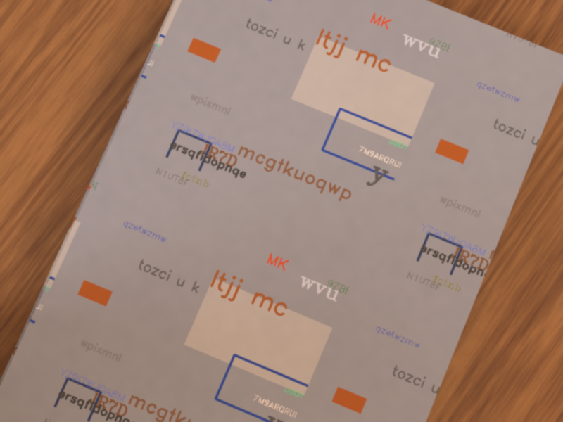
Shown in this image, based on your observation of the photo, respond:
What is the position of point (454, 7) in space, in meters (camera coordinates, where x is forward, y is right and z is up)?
(0.617, 0.063, 0.074)

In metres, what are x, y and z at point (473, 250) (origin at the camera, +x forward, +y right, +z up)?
(0.578, 0.065, -0.013)

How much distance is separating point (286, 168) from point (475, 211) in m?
0.066

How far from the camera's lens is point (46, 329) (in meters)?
0.571

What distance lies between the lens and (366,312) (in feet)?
1.882

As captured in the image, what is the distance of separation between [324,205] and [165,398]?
85 mm

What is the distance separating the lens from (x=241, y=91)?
0.589m

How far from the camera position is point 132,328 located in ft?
1.876

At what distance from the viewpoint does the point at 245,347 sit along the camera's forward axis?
57.1 cm

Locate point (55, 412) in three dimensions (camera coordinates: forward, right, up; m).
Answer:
(0.566, -0.075, -0.067)

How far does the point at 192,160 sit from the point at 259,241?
0.119ft

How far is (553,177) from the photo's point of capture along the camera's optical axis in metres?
0.605

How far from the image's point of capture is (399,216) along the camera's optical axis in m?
0.580

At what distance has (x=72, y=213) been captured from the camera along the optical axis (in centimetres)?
60.1

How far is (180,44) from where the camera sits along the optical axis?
23.31 inches

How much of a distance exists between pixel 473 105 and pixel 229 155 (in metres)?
0.086

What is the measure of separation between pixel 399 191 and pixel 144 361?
104mm

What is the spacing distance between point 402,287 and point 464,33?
92 millimetres
